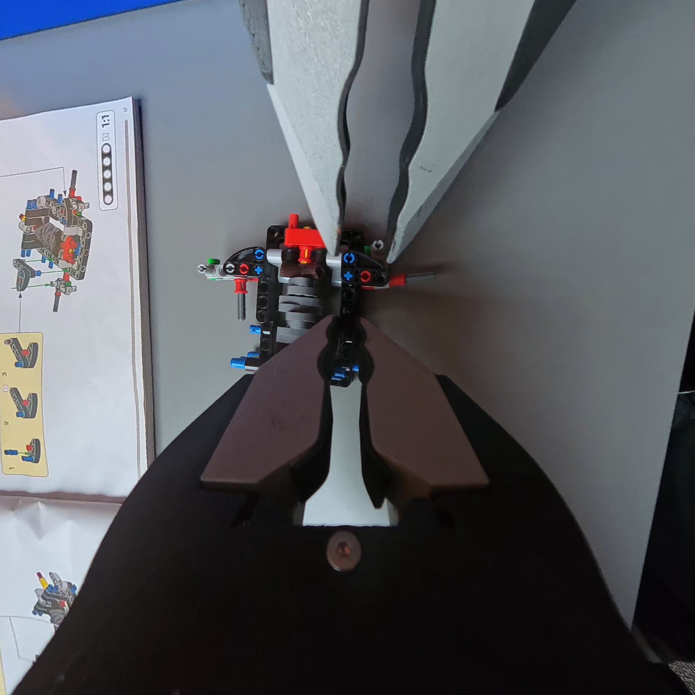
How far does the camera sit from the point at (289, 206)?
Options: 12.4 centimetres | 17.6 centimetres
17.6 centimetres
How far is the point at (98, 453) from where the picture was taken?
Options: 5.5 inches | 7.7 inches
7.7 inches
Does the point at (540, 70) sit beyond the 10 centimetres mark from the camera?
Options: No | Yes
Yes
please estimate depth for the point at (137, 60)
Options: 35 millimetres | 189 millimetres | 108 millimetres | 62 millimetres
189 millimetres
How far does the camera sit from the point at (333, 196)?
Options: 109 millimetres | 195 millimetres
109 millimetres
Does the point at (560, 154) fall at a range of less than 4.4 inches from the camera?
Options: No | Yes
No
